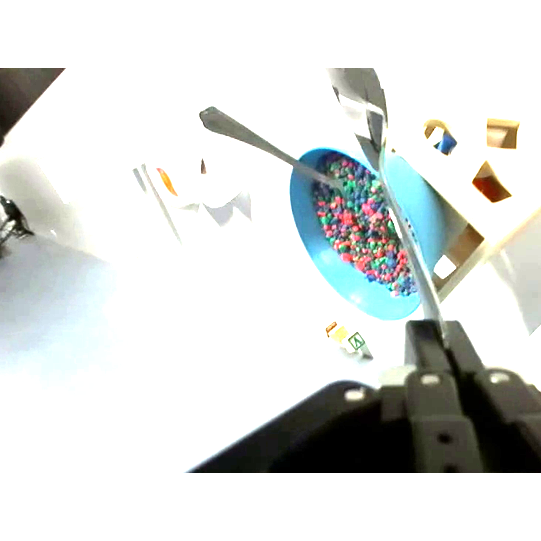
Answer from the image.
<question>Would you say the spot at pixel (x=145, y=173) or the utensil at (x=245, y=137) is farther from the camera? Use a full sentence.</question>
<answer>Checking the spot at pixel (x=145, y=173) against the utensil at (x=245, y=137), the farther from the camera turns out to be the spot at pixel (x=145, y=173).</answer>
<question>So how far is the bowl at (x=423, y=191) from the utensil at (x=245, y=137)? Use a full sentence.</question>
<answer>The Euclidean distance from the bowl at (x=423, y=191) to the utensil at (x=245, y=137) measures 17cm.</answer>
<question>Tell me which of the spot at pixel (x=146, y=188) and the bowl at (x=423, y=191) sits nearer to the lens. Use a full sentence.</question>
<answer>Of the spot at pixel (x=146, y=188) and the bowl at (x=423, y=191), the one in front from the camera's view is the bowl at (x=423, y=191).</answer>
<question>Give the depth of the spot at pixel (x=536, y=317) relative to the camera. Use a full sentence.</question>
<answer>In this image, the depth of the spot at pixel (x=536, y=317) is roughly 65cm.</answer>
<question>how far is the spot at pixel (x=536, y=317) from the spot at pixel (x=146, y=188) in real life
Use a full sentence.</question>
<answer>distance from the spot at pixel (x=146, y=188) to the spot at pixel (x=536, y=317) is roughly 123cm</answer>
